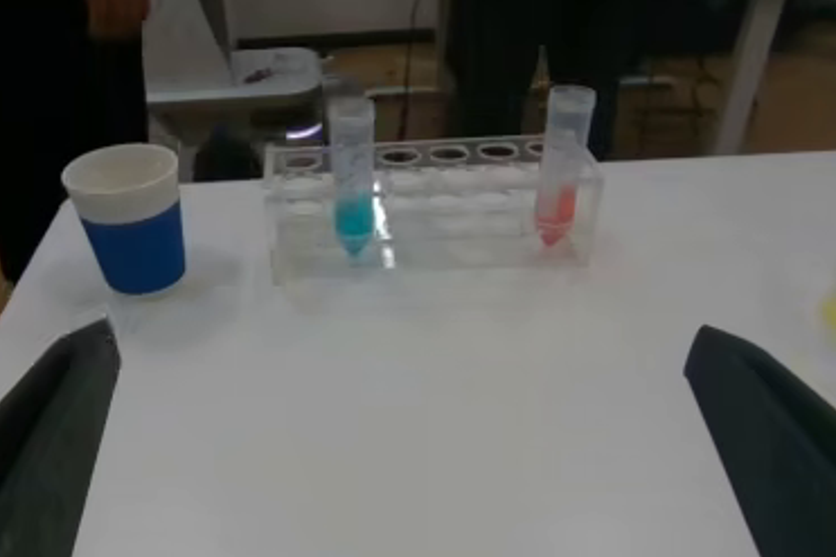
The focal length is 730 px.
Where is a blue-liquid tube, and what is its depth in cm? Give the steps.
Location: (350, 109)
Endpoints: (352, 98), (352, 255)
Span in the image = 255 - 98 = 157 px
Real span ≈ 11.0 cm
Depth = focal length · real span / span in the image = 730 · 11.0 / 157 = 51.1 cm
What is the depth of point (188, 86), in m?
2.082
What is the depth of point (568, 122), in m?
0.480
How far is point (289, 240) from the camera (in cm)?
55.4
